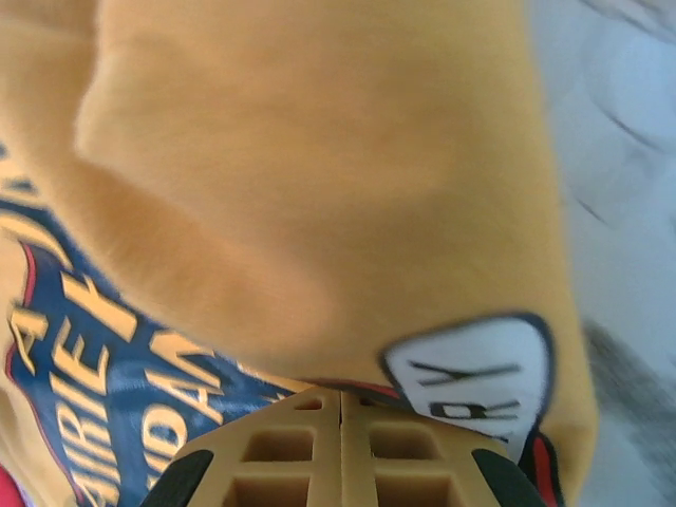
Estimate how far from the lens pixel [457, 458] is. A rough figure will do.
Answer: 6 centimeters.
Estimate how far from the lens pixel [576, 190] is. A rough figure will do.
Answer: 6 centimeters.
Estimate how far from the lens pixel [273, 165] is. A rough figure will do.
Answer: 7 centimeters.
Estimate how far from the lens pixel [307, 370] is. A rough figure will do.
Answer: 8 centimeters.
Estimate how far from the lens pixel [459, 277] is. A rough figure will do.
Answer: 7 centimeters.
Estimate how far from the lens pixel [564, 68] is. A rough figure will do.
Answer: 6 centimeters.
